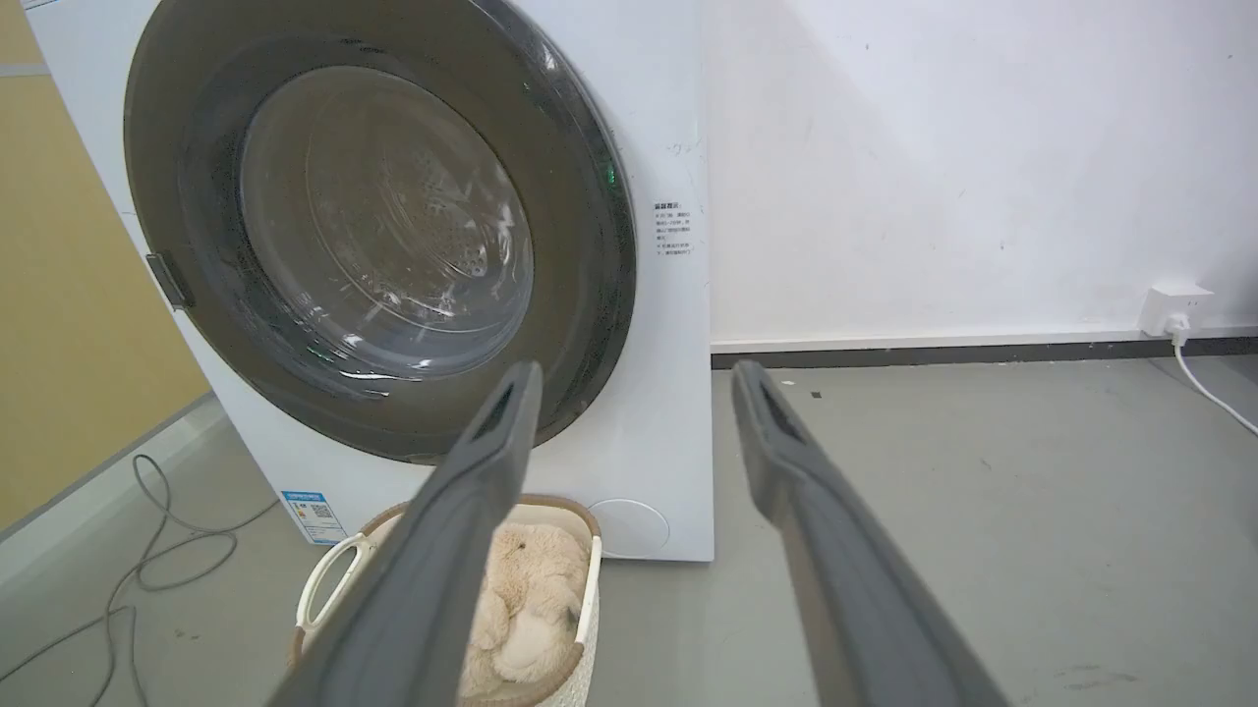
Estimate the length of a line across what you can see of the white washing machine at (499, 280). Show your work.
Actual size ~ 54.0 cm
Endpoints: (154, 280), (707, 280)
Size in pixels = 707 - 154 = 553 px
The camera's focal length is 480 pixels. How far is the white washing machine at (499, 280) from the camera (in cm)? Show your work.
Depth = focal length * actual size / size in pixels = 480 * 54.0 / 553 = 46.9 cm
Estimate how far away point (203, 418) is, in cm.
108.7
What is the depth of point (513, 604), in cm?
49.4
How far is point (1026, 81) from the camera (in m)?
0.74
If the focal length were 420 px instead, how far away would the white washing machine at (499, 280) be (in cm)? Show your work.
Depth = focal length * actual size / size in pixels = 420 * 54.0 / 553 = 41.0 cm
